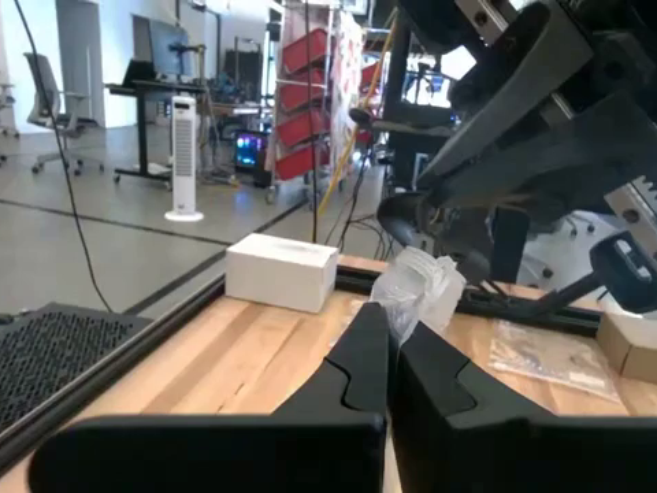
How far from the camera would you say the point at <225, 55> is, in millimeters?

Somewhere near 4596 millimeters.

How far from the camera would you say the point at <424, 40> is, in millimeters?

Somewhere near 209 millimeters.

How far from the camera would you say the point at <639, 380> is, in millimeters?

Somewhere near 587 millimeters.

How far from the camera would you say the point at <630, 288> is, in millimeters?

Somewhere near 185 millimeters.

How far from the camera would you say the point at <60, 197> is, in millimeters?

Somewhere near 3642 millimeters.

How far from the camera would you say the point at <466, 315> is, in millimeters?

Somewhere near 729 millimeters.

